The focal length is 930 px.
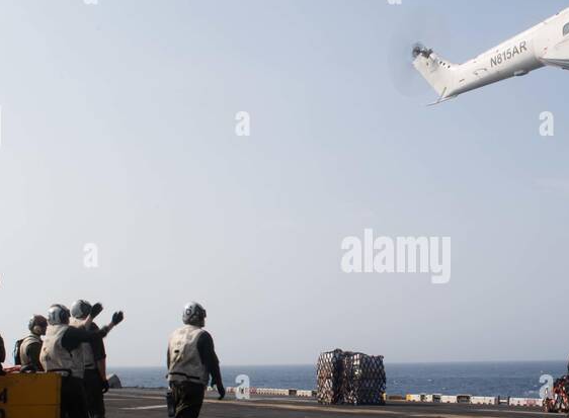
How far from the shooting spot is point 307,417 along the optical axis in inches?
1165

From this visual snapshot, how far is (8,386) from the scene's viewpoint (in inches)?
492

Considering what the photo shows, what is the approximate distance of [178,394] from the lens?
14.0 metres

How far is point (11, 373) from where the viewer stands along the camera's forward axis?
1287 cm

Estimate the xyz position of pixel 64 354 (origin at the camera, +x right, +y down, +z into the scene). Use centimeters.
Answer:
(-350, 236, 1520)

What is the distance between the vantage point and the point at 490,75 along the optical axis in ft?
122

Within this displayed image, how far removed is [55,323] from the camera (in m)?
15.6

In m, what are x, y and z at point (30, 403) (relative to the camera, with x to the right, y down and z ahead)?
(-3.35, 2.60, 12.59)

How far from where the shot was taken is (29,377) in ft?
41.8

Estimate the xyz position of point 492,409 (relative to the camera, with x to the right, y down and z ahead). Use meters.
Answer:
(8.27, 7.97, 35.70)

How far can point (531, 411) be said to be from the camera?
111 feet

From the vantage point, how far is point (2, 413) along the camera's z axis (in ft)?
40.0
